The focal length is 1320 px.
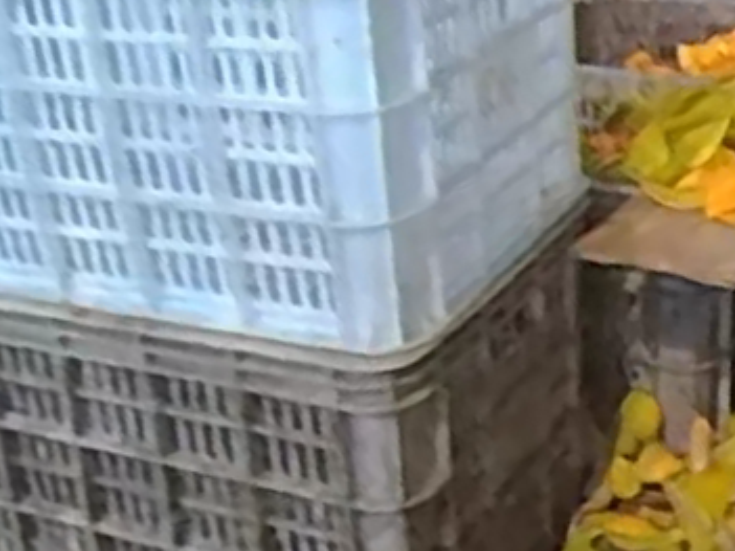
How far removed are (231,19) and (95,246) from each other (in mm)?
208

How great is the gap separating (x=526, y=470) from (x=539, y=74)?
0.32m

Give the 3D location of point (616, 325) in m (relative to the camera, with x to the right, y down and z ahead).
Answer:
(0.220, 0.045, 1.158)

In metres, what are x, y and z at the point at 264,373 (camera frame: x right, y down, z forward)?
(-0.064, 0.062, 0.867)

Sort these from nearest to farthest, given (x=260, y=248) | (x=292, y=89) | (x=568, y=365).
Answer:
(x=292, y=89) < (x=260, y=248) < (x=568, y=365)

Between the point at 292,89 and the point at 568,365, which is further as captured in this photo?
the point at 568,365

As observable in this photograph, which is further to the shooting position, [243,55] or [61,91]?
[61,91]

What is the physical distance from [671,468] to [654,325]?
12.6 cm

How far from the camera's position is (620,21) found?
159.6cm

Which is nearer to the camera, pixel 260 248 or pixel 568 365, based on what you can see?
pixel 260 248

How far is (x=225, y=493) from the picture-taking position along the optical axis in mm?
930

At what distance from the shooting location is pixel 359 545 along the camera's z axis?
0.90 m

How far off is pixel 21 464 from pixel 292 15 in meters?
0.41

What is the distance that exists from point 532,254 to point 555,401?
5.84 inches

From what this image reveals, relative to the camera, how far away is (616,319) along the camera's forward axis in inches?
45.51

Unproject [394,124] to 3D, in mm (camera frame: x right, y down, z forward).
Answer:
(16, -91, 794)

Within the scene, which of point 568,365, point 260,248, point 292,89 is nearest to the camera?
point 292,89

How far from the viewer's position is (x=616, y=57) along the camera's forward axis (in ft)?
5.29

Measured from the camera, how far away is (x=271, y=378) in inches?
34.08

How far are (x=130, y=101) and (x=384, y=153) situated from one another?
6.34 inches

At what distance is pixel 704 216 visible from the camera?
1.00 metres

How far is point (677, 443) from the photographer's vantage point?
1.15 metres

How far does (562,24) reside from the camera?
0.93 m
